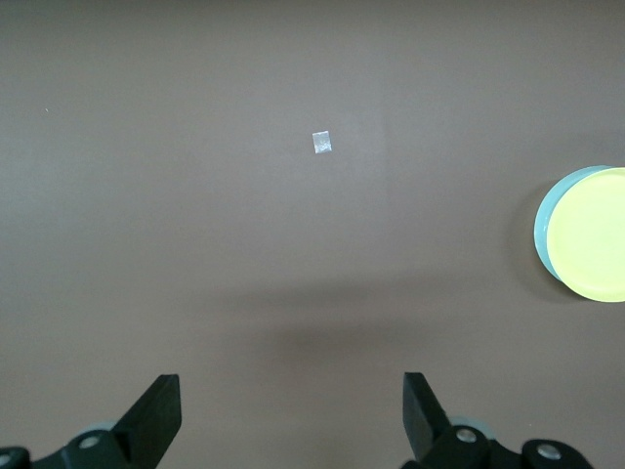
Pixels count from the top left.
Roughly how far is the spot at pixel 506,234 from the spot at pixel 603,45 in the actual scene? 29 centimetres
Tell me the distance from the viewpoint to the spot at pixel 93,259. 59 centimetres
I'm wondering how far the spot at pixel 98,266 is from the spot at pixel 397,425. 53 centimetres
What is the distance between the spot at pixel 299,41 and the spot at pixel 93,259, measured point to point? 46 centimetres
What depth would a depth sensor at the camera report for the spot at pixel 299,41? 54 centimetres
Tell me how far into the scene the spot at pixel 172,338 sits, measured from the camera. 60 centimetres
How far is the spot at pixel 98,266 from me, looking through this camera? 59 centimetres
